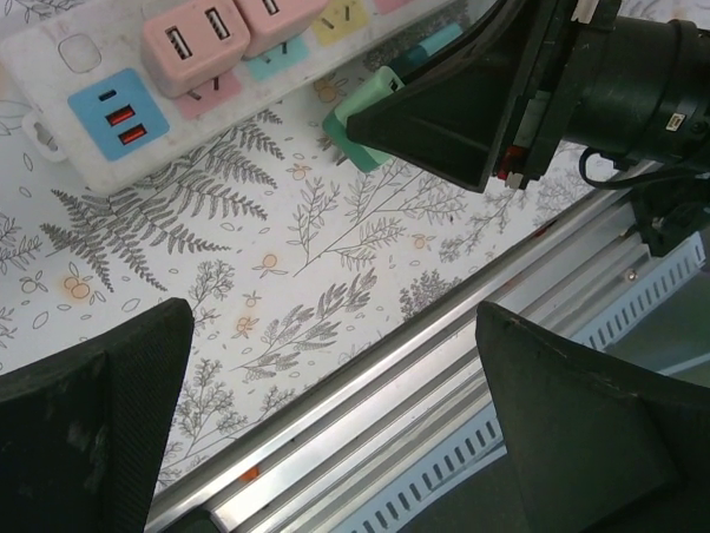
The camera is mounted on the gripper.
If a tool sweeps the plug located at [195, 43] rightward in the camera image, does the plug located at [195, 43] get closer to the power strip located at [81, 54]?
no

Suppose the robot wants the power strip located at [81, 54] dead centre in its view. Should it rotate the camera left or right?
left

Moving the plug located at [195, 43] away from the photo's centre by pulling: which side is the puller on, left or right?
left

